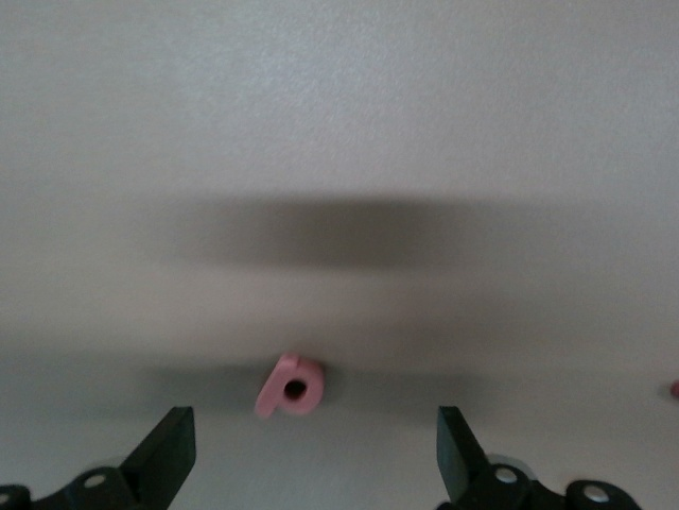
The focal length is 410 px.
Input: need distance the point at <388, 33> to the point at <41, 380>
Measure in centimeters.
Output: 21.6
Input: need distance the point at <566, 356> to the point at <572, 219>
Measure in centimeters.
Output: 6.5
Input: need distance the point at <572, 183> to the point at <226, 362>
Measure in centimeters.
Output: 17.0
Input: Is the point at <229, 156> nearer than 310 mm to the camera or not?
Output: yes
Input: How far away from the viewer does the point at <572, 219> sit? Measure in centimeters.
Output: 17.4
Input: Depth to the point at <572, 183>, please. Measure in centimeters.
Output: 17.0
